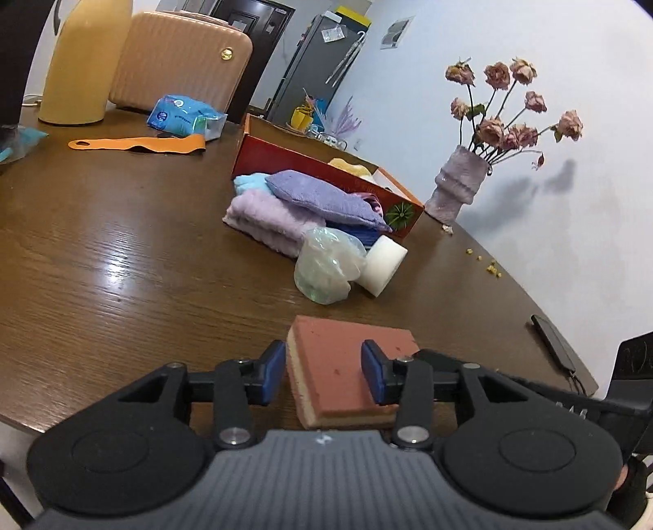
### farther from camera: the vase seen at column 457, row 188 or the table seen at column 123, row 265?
The vase

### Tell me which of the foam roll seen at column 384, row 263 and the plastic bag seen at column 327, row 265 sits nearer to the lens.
The plastic bag

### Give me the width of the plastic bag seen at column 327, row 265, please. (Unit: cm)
About 5.5 cm

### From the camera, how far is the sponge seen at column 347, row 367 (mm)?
About 165 mm

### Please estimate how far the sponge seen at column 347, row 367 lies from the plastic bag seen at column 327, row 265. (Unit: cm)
About 10.5 cm

